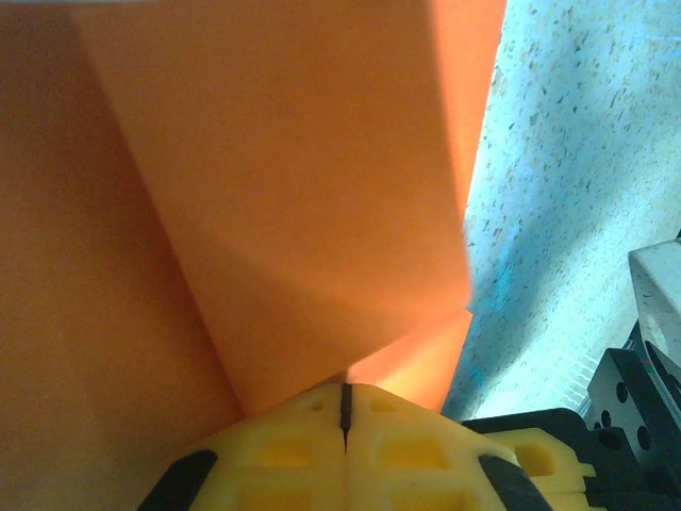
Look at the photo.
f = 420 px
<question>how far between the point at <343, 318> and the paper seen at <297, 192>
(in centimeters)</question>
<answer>2.9 centimeters</answer>
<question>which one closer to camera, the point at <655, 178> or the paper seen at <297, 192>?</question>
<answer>The paper seen at <297, 192></answer>
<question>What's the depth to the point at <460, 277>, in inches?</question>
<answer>4.2 inches</answer>
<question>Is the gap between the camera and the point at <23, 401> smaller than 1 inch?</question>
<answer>No</answer>
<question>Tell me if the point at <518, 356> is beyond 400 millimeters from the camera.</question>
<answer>No</answer>
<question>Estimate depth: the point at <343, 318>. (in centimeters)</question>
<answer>8.0 centimeters</answer>
